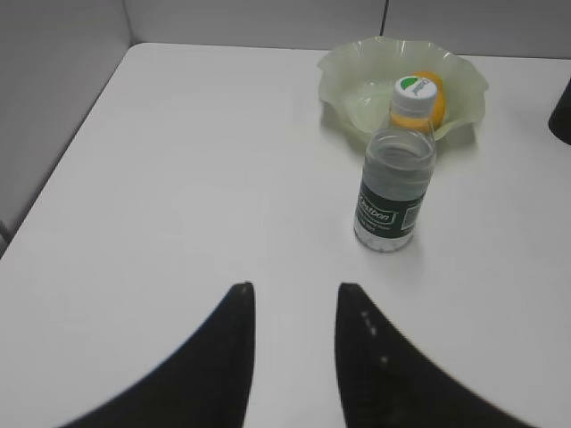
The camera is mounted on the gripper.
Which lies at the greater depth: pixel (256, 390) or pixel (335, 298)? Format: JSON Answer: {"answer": "pixel (335, 298)"}
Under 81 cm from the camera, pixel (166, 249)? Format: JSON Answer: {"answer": true}
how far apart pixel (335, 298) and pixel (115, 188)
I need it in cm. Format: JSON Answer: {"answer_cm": 27.5}
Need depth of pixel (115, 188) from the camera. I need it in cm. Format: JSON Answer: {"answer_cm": 49.6}
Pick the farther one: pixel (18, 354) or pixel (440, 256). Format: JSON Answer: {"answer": "pixel (440, 256)"}
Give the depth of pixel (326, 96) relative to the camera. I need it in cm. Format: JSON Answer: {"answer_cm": 54.9}
